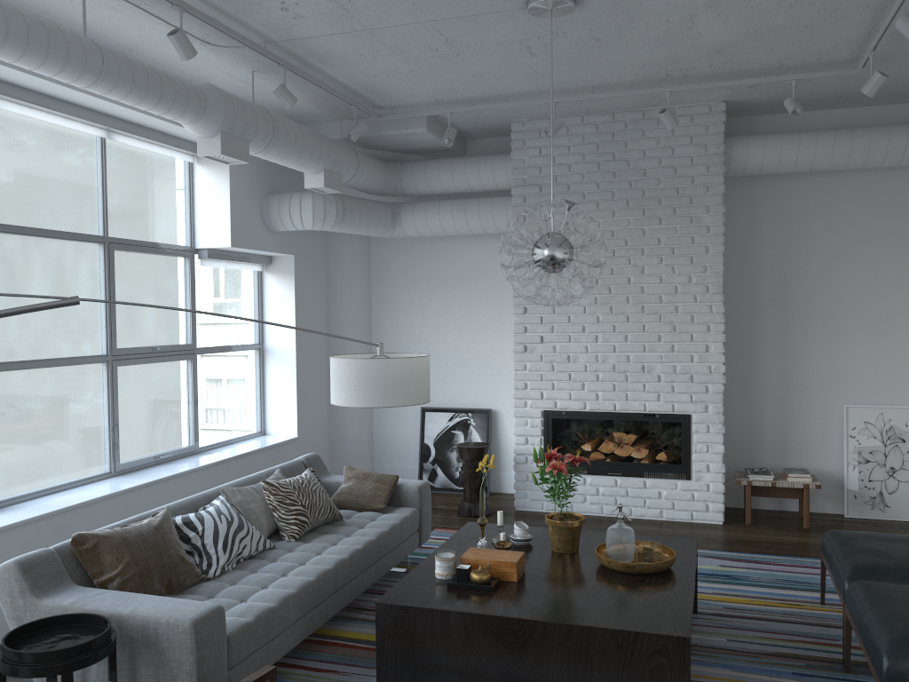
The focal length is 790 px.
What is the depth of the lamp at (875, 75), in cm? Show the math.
Opposite edges: (873, 52), (863, 94)
True size ≈ 25.4 cm
Size in pixels = √((873 − 863)² + (94 − 52)²) = 43 px
Depth = focal length × true size / size in pixels = 790 × 25.4 / 43 = 466.7 cm
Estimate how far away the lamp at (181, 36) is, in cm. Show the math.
Opposite edges: (179, 9), (194, 56)
True size ≈ 24.0 cm
Size in pixels = √((194 − 179)² + (56 − 9)²) = 49 px
Depth = focal length × true size / size in pixels = 790 × 24.0 / 49 = 386.9 cm
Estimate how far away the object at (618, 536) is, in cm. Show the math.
Opposite edges: (621, 504), (620, 561)
True size ≈ 28.0 cm
Size in pixels = √((621 − 620)² + (561 − 504)²) = 57 px
Depth = focal length × true size / size in pixels = 790 × 28.0 / 57 = 388.1 cm
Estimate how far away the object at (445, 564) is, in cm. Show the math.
Opposite edges: (445, 551), (445, 581)
True size ≈ 14.2 cm
Size in pixels = 581 − 551 = 30 px
Depth = focal length × true size / size in pixels = 790 × 14.2 / 30 = 373.9 cm
